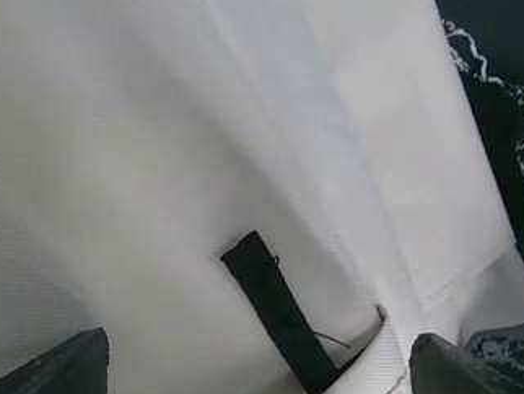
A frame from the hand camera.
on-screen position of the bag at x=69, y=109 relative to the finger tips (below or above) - above
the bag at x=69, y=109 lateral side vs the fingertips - left
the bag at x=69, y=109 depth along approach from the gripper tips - 3 centimetres
